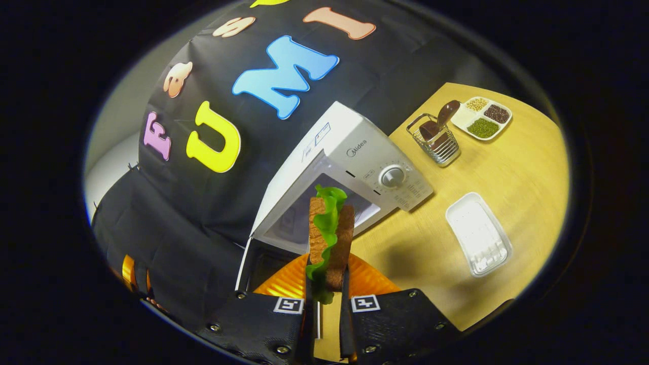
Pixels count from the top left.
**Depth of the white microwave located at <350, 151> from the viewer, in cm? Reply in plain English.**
I'd say 22.0 centimeters.

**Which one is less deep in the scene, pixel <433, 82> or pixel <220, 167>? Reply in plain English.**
Pixel <433, 82>, it seems.

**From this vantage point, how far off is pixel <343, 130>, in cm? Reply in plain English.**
Approximately 21.0 centimeters.

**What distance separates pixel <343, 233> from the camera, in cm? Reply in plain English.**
It's roughly 12.8 centimeters from the lens.

